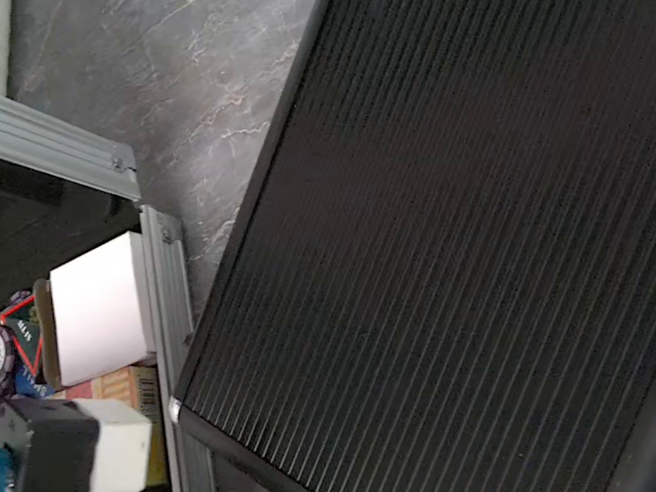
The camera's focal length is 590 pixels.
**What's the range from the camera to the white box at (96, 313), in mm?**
Roughly 352 millimetres from the viewpoint.

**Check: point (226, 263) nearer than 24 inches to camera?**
yes

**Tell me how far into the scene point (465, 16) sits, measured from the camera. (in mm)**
About 248 millimetres.

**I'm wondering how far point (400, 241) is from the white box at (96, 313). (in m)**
That's roughly 0.206 metres.

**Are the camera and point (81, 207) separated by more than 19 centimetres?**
yes

